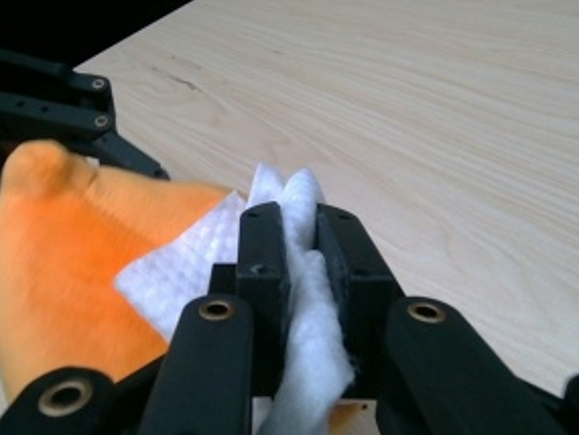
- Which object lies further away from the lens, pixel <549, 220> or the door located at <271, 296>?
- I don't see any door in this image.
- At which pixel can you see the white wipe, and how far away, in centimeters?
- <299, 212>, 12.1 centimetres
